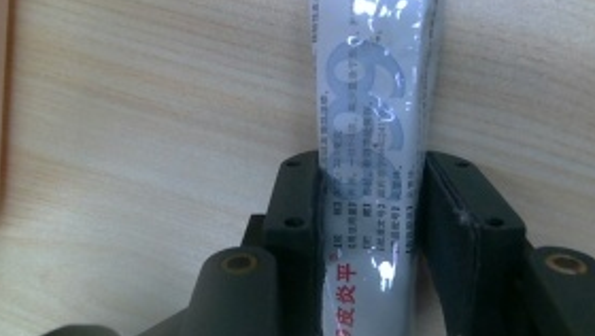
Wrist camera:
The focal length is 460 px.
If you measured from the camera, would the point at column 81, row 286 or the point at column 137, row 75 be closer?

The point at column 137, row 75

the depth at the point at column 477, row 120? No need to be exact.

4 inches

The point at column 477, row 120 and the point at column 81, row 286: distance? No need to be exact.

5 inches

